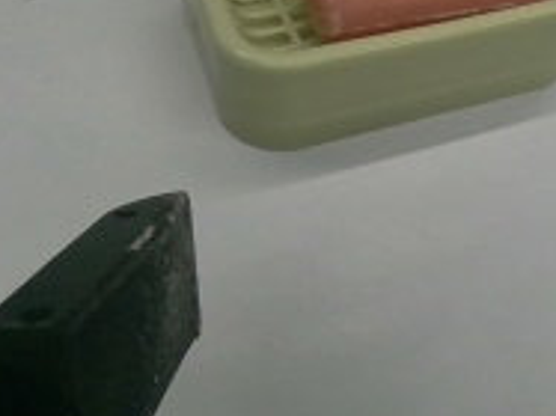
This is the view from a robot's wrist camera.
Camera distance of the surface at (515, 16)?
18.3 cm

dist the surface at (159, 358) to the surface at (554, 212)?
13.8 cm

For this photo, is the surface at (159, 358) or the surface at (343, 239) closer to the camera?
The surface at (159, 358)

